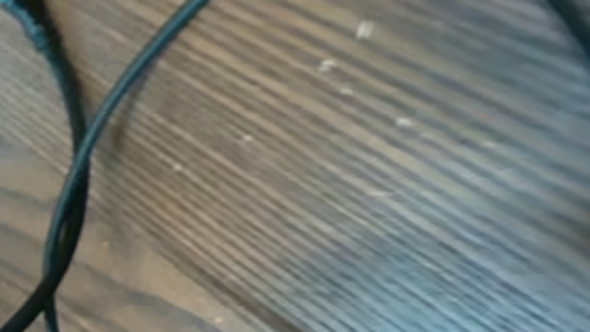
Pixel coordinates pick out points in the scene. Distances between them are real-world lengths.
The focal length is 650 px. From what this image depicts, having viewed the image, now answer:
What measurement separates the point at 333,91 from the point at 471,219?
0.04 meters

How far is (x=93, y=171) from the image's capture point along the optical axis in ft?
0.61

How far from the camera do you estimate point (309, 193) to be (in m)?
0.15

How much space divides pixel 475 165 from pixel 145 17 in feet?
0.29

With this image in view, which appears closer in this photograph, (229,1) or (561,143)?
(561,143)

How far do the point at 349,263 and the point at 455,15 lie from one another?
5.6cm

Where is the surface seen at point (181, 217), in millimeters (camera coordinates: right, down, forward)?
(-31, 14, 171)

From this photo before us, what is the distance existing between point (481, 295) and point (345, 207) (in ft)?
0.11

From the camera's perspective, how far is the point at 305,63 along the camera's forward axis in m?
0.14

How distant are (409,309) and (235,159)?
54mm

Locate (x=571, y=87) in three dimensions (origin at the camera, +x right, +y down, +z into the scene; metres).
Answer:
(0.046, -0.013, 0.117)

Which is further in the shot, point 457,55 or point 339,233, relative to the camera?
point 339,233

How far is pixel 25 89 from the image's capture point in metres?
0.20

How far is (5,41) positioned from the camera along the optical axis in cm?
19.9

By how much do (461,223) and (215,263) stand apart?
66 mm

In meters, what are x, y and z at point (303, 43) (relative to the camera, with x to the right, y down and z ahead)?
(0.001, -0.026, 0.143)

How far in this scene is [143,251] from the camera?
183 mm

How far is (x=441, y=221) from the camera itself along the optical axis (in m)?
0.13

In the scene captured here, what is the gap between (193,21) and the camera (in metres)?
0.16

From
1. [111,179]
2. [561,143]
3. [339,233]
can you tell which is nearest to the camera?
[561,143]

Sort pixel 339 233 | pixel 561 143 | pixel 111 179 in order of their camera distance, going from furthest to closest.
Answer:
pixel 111 179 → pixel 339 233 → pixel 561 143

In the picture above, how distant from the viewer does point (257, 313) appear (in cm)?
16.4
